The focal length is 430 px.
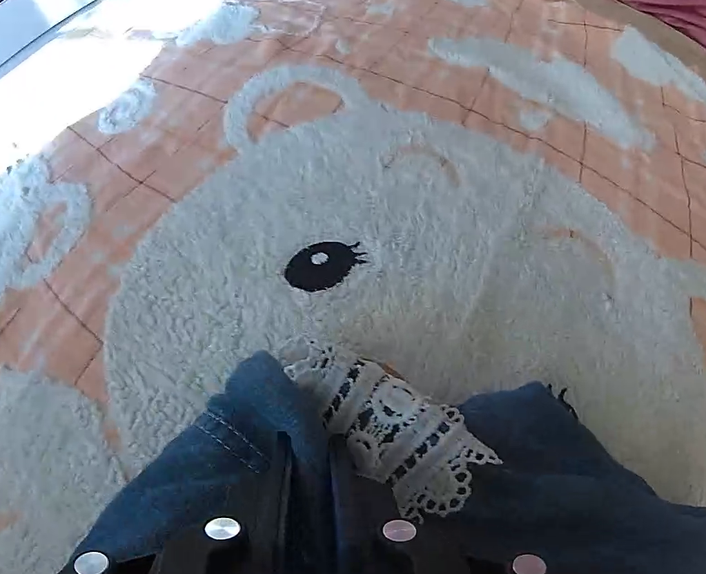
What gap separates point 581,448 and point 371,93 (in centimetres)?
23.2

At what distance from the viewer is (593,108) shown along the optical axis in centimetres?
24.2

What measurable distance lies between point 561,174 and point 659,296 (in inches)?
3.31

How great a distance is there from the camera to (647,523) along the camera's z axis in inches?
3.54

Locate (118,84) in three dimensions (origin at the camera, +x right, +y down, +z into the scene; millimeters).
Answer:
(-204, -192, 310)

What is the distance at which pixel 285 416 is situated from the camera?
0.102 meters

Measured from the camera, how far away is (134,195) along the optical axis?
0.223 meters

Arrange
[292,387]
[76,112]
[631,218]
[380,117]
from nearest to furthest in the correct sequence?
[292,387], [631,218], [380,117], [76,112]

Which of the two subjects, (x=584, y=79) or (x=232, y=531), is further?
(x=584, y=79)

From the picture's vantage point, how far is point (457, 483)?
102 millimetres

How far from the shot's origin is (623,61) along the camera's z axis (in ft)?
0.924

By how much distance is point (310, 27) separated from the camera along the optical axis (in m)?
0.319

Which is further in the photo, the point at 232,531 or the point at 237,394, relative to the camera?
the point at 237,394

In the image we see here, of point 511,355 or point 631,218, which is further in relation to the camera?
point 631,218

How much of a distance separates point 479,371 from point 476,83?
8.00 inches

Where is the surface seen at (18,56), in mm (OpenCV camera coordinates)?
(-928, -723, 805)

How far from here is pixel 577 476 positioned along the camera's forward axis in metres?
0.103

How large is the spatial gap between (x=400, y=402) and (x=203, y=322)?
0.101 meters

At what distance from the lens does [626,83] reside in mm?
263

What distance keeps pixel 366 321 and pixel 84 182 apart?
8.36 inches

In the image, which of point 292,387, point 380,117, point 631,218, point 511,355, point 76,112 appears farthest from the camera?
point 76,112

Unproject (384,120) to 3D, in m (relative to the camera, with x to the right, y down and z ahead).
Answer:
(0.020, -0.099, 0.239)

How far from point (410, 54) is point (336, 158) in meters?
0.132
